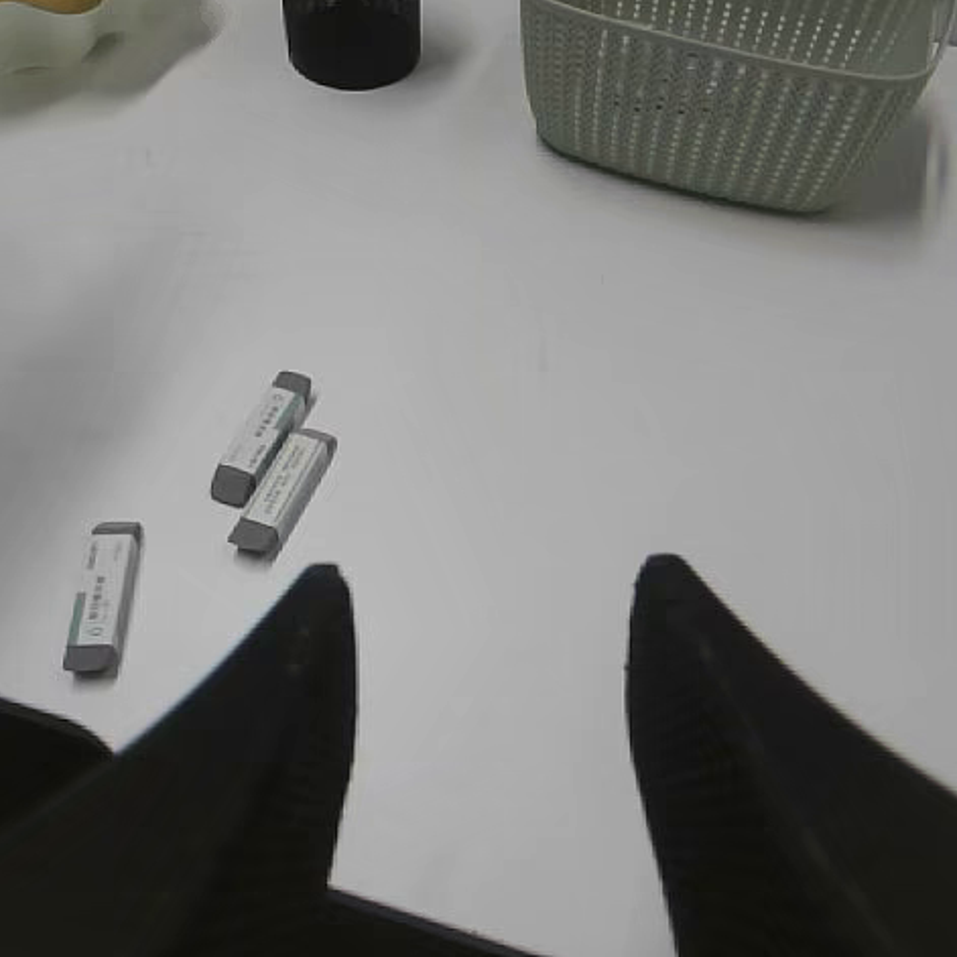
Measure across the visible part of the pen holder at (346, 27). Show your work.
Real size ≈ 7.1 cm
Opposite edges: (287, 36), (419, 36)
Size in pixels = 419 - 287 = 132 px
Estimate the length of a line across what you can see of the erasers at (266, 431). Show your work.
Real size ≈ 6.2 cm
Opposite edges: (221, 502), (303, 376)
Size in pixels = √((303 - 221)² + (502 - 376)²) = 150 px
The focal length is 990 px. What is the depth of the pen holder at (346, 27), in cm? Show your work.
Depth = focal length × real size / size in pixels = 990 × 7.1 / 132 = 53.2 cm
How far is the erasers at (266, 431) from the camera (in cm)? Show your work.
Depth = focal length × real size / size in pixels = 990 × 6.2 / 150 = 40.9 cm
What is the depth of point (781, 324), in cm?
44.7
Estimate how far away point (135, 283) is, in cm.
44.5
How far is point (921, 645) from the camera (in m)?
0.353
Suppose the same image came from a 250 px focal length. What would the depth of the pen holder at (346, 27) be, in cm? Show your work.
Depth = focal length × real size / size in pixels = 250 × 7.1 / 132 = 13.4 cm
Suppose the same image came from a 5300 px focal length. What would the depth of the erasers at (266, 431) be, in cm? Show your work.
Depth = focal length × real size / size in pixels = 5300 × 6.2 / 150 = 219.1 cm
